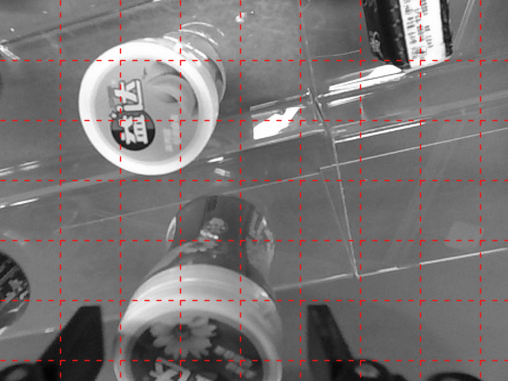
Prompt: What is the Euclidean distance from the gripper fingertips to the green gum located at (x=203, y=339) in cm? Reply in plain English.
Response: About 2.2 cm.

